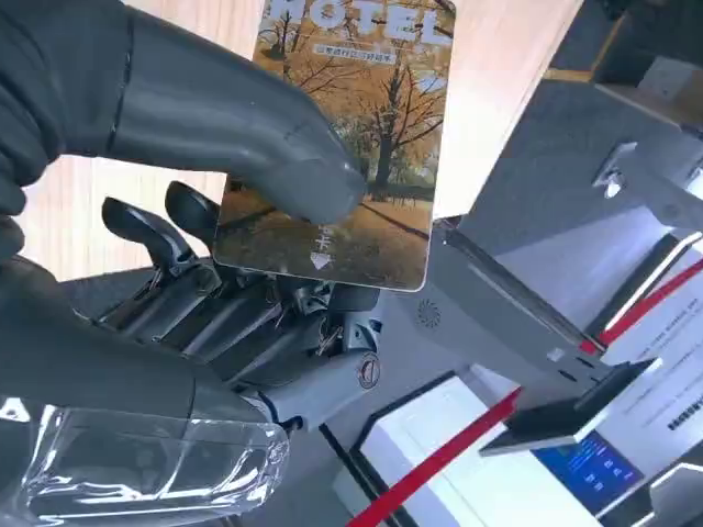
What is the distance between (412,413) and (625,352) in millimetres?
4765

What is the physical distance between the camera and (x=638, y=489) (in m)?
6.44

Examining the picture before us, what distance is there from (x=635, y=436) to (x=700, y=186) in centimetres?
361.2

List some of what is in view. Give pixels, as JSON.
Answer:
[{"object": "card", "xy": [352, 132]}]

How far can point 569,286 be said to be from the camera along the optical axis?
15.701 feet

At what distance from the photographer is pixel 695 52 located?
730 millimetres

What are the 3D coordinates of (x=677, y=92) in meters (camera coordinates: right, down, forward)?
(1.705, -0.895, 2.489)

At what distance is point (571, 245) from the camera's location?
3.97 m

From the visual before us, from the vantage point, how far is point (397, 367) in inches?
116.44

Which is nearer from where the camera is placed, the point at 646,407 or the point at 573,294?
the point at 573,294

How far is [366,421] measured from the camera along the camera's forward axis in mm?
3281

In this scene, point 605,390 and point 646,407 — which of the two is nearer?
point 605,390

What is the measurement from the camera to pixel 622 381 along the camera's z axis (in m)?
1.21

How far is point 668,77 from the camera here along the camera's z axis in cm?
255.9

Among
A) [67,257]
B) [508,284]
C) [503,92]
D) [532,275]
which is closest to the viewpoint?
[67,257]

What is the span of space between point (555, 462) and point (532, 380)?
6915mm

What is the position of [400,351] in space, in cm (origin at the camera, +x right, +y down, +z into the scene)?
(29.1, 53.0, 284.2)

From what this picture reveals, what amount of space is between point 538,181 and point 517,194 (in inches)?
7.44
